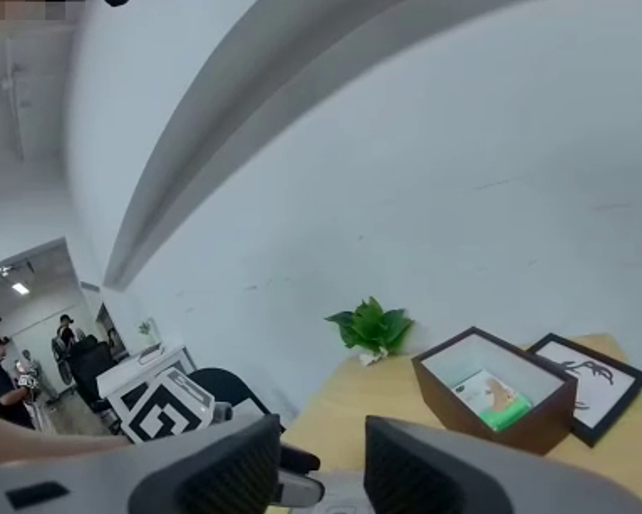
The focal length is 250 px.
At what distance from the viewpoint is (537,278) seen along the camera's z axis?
37.5 cm

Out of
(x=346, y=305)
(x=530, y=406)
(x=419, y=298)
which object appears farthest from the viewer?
(x=346, y=305)

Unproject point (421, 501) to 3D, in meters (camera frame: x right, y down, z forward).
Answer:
(0.033, 0.077, 0.055)

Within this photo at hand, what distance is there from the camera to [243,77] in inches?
22.04

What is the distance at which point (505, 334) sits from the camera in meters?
0.425

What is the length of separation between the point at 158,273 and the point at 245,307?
0.840 m

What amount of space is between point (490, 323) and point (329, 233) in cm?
40.6

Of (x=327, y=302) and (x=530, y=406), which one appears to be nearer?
(x=530, y=406)

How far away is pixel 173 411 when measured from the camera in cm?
17.2

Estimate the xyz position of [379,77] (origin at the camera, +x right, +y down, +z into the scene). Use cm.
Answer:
(11.2, -35.1, 44.4)

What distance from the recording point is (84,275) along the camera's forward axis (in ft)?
7.073

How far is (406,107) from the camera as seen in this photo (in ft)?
1.428

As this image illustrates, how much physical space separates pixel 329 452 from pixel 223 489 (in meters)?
0.404

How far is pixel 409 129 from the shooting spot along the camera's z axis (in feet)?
1.458

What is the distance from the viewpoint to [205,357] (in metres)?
1.337

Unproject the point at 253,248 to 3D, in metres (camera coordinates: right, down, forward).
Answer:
(-0.211, -0.029, 0.785)

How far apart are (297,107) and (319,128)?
8.1 cm

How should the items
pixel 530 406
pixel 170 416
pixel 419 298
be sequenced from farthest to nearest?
pixel 419 298 → pixel 530 406 → pixel 170 416

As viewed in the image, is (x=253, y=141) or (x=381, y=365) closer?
(x=381, y=365)

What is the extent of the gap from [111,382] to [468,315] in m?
2.058

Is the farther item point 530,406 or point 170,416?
point 530,406

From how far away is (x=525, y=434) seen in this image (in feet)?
0.604

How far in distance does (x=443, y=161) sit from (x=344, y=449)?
1.750ft
